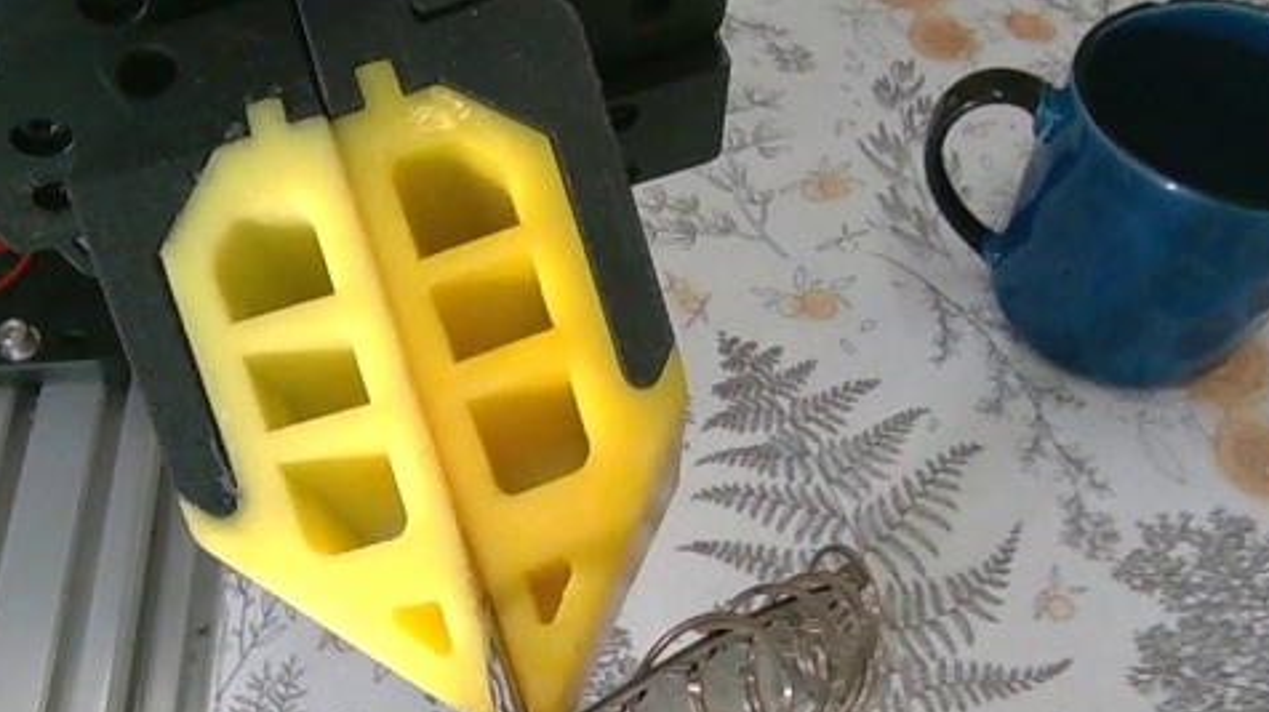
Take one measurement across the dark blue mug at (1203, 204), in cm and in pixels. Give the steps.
Real span ≈ 9.5 cm
Edges: (1094, 28), (1268, 309)
Span in the image = √((1268 - 1094)² + (309 - 28)²) = 331 px
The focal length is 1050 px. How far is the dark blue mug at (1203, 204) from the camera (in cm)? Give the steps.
Depth = focal length · real span / span in the image = 1050 · 9.5 / 331 = 30.1 cm
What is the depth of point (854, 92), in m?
0.41
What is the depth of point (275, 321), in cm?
10.0
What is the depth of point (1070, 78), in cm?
28.9
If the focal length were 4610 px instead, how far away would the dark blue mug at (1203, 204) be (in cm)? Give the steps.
Depth = focal length · real span / span in the image = 4610 · 9.5 / 331 = 132.3 cm
